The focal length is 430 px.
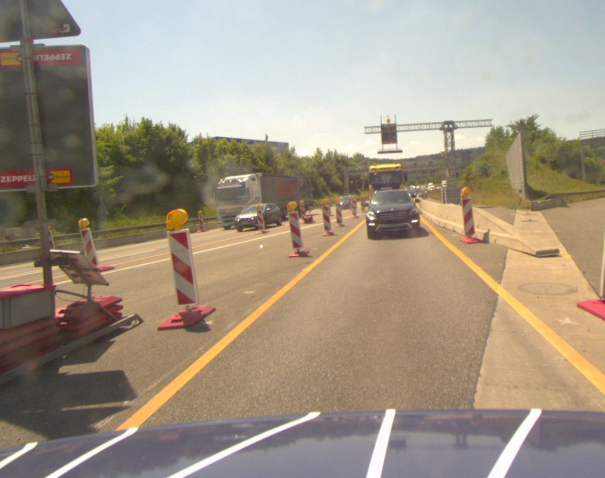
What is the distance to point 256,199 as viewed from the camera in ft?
109

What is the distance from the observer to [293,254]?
13.8 metres

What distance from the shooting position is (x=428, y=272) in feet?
26.9

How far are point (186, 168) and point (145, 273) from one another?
43277mm

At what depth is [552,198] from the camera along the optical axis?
945 inches

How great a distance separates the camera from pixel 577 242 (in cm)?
992

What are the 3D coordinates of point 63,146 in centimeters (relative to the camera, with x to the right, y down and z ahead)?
(-255, -106, 537)

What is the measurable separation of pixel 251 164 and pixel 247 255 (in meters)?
54.4

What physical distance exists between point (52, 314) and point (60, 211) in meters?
38.3

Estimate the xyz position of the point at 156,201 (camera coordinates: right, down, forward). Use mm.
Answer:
(-14708, -4192, 49868)

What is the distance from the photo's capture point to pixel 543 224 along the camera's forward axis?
14212mm

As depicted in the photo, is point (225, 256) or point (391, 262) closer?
point (391, 262)

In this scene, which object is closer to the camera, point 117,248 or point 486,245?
point 486,245

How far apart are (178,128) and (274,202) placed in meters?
27.2

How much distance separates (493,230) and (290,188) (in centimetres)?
3094

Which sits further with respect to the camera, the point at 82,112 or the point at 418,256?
the point at 418,256

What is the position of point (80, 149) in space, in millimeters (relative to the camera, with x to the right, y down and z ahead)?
(-2374, -1021, 5334)

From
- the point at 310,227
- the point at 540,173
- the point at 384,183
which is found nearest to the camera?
the point at 310,227

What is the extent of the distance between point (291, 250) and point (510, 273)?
8.94 meters

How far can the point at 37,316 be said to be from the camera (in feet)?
17.5

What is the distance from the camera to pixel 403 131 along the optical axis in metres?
32.4

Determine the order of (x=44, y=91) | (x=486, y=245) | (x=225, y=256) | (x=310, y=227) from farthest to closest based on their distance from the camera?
(x=310, y=227) → (x=225, y=256) → (x=486, y=245) → (x=44, y=91)

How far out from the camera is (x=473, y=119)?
30.5 meters
